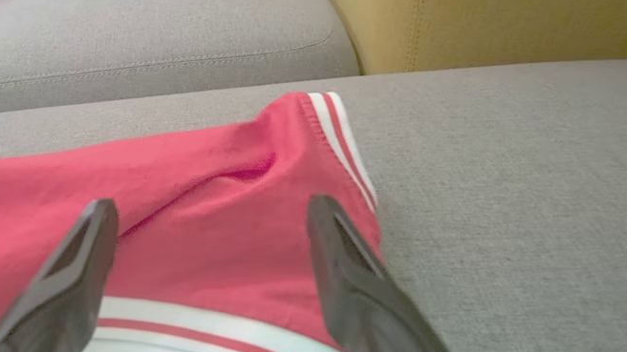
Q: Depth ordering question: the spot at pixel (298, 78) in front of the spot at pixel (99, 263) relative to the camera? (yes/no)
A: no
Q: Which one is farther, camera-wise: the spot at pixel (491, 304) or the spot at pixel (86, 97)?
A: the spot at pixel (86, 97)
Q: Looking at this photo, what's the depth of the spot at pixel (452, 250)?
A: approximately 9.3 inches
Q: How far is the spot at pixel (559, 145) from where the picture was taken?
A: approximately 12.3 inches
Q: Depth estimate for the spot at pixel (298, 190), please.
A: approximately 7.4 inches
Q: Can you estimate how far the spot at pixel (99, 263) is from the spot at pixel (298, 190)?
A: approximately 4.2 inches
